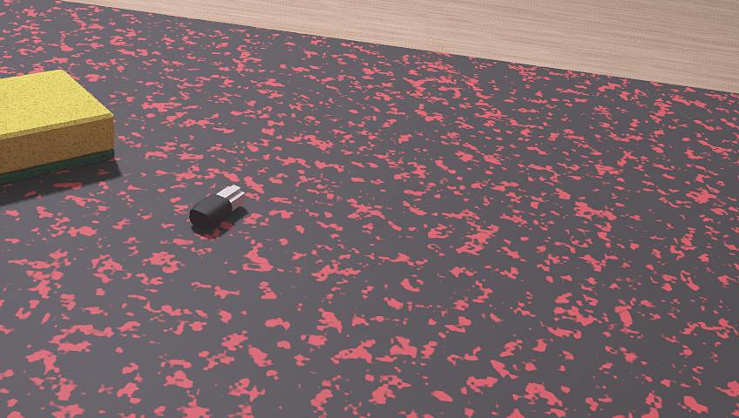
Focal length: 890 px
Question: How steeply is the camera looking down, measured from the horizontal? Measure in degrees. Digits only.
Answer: 31

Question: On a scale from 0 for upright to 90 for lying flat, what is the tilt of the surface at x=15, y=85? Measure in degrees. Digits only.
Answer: 90

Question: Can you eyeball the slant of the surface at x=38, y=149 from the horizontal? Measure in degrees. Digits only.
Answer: 90

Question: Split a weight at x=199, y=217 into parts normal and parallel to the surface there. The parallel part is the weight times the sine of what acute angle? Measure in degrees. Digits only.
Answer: 89

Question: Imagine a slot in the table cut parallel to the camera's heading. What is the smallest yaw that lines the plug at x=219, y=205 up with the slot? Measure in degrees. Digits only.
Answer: 24

